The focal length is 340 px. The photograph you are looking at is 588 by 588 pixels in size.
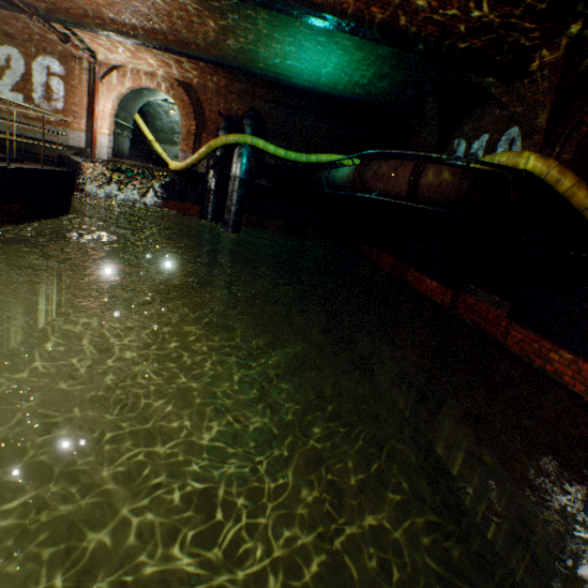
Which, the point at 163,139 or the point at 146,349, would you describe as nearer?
the point at 146,349

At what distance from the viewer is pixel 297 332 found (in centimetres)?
1479

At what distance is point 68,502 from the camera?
242 inches

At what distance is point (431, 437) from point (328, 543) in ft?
10.9

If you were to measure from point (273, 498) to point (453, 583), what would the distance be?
3.35 meters

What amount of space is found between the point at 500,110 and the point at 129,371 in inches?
532

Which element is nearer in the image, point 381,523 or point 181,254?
point 381,523

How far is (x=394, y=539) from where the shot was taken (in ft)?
20.9

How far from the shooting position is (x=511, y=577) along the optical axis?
5.36m

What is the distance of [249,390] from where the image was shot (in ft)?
34.5

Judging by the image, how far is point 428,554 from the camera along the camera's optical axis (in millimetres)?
6044

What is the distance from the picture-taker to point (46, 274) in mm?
9355

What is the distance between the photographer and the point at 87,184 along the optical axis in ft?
46.3

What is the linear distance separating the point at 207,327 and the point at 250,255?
3970 millimetres

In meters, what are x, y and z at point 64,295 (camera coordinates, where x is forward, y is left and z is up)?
(10.59, 7.00, -0.01)

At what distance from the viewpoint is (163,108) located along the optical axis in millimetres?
23145

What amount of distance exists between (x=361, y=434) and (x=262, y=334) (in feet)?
21.4

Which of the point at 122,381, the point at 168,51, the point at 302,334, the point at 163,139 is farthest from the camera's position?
the point at 163,139

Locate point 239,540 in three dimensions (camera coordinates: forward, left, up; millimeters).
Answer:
(6273, 959, -4322)

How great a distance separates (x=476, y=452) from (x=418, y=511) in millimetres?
1615

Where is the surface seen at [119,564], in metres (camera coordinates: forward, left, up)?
(5.51, 2.68, -4.14)

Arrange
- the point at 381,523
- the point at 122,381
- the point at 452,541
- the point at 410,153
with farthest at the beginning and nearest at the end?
the point at 122,381, the point at 410,153, the point at 381,523, the point at 452,541
